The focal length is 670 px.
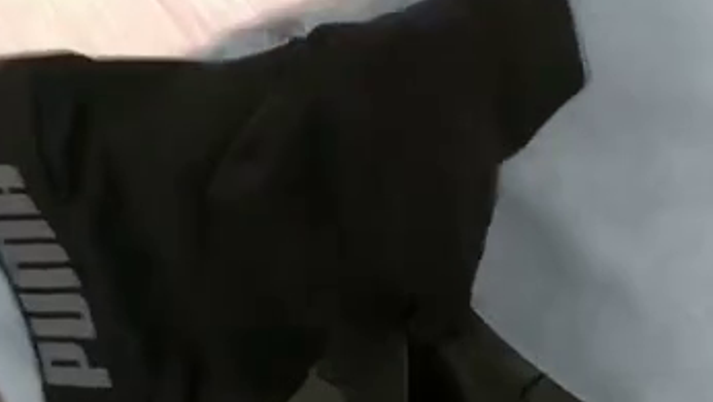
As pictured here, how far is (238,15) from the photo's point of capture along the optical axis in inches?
12.81

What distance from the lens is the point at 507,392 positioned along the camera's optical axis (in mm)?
69

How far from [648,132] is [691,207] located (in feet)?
0.092

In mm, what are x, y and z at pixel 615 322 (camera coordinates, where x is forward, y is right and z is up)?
(226, 87, -41)

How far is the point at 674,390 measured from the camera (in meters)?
0.221

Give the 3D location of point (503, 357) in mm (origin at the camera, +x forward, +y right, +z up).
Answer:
(78, 17, -18)

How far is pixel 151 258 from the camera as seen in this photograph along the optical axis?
0.159 meters

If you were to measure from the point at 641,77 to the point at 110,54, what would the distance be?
9.65 inches

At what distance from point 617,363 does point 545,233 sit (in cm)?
4.9

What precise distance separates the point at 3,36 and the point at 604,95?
289 mm

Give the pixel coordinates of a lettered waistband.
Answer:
(60, 337)

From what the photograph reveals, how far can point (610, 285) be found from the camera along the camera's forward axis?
0.742ft

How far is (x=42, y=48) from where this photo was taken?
0.332 m

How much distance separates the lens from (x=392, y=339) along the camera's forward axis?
0.275 ft

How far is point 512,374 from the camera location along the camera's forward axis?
0.242 ft
